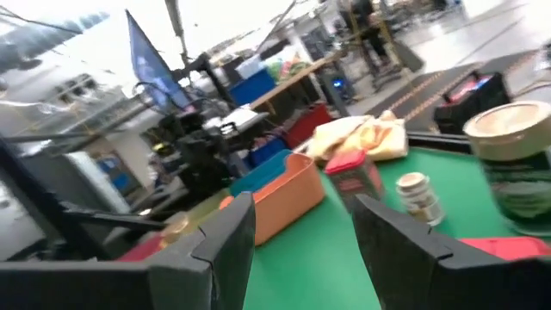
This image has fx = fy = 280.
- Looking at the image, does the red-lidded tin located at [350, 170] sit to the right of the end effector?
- yes
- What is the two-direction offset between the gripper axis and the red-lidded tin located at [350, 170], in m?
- right: 0.094m, down: 0.109m
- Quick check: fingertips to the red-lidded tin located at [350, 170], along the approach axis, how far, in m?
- about 0.284m
